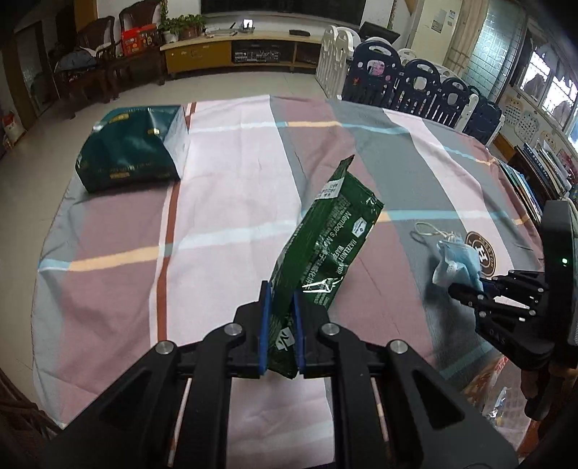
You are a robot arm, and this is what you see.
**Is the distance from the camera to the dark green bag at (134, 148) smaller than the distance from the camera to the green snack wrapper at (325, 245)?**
no

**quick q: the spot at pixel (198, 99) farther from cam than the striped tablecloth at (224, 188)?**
yes

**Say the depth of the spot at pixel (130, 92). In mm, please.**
That's 1513 mm.

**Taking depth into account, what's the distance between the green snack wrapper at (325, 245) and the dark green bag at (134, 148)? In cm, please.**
approx 24.2 cm

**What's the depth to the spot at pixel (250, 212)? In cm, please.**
Depth: 24.0 cm.

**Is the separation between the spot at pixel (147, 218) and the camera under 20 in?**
yes

